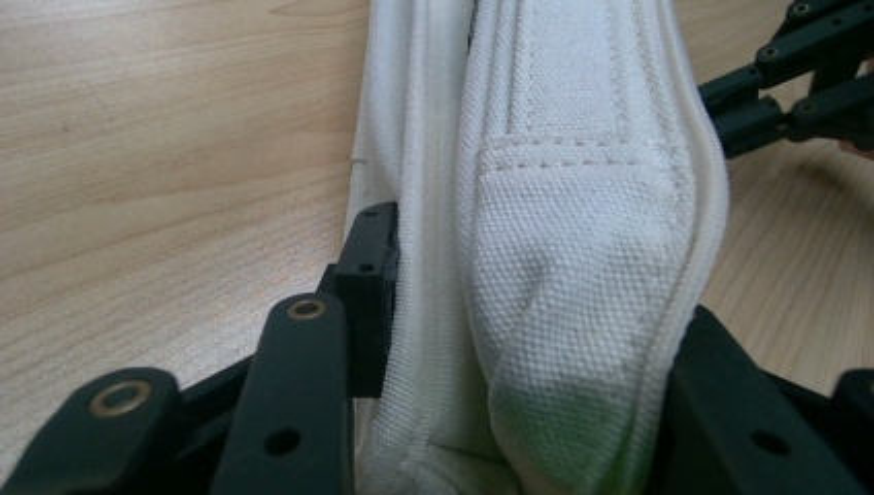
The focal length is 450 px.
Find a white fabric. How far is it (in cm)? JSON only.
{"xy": [545, 161], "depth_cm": 8.1}
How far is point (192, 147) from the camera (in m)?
0.134
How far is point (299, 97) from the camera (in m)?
0.157
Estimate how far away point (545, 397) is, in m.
0.069
